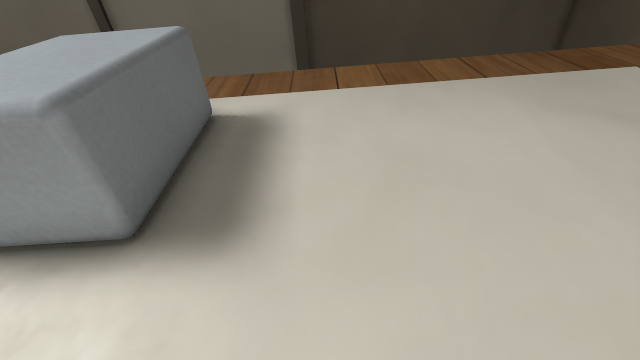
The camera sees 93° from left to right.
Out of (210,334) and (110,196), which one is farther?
(110,196)

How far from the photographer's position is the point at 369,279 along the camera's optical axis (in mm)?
220

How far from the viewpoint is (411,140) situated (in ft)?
1.23

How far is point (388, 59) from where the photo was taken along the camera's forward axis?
1.35 metres

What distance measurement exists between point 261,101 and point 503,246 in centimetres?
41.0

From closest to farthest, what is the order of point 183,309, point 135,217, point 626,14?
point 183,309 < point 135,217 < point 626,14

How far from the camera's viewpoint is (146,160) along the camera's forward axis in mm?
288

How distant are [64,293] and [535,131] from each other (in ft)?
1.63

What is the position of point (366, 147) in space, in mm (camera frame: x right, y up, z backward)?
(56, 39, -368)

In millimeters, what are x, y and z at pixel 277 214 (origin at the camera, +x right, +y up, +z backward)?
(-39, -32, -282)

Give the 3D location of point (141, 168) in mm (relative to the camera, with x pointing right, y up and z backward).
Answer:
(-164, 11, -280)

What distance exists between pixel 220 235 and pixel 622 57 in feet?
2.62

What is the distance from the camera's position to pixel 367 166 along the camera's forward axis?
1.099 ft

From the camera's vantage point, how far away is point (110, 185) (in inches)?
9.42

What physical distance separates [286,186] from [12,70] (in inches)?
10.08

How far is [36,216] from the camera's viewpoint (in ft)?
0.80

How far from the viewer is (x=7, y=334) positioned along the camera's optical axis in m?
0.20

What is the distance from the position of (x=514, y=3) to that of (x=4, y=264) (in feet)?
5.35

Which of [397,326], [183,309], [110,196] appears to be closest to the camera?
[397,326]

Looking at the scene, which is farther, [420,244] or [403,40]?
[403,40]

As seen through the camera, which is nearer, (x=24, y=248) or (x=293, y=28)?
(x=24, y=248)

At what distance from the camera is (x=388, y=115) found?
0.43 metres

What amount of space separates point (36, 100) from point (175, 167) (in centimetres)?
15.4
